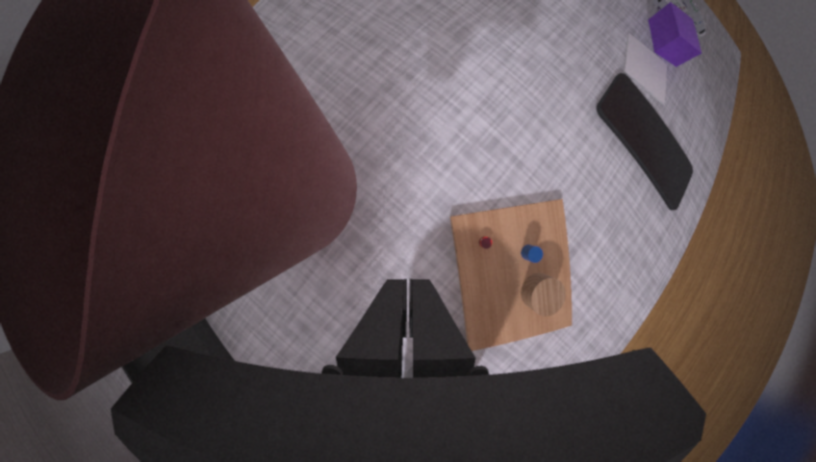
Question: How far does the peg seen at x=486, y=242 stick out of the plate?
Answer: 0.7 centimetres.

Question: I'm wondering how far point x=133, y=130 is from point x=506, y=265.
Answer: 24.9 centimetres.

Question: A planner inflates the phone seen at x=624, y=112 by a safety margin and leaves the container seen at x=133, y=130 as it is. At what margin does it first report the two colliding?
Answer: 24.4 centimetres.

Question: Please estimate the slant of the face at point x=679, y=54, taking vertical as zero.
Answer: 0°.

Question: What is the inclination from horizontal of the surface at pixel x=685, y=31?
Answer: 0°.

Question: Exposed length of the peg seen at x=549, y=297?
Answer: 2.4 centimetres.

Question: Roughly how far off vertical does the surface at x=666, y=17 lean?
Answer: 0°.

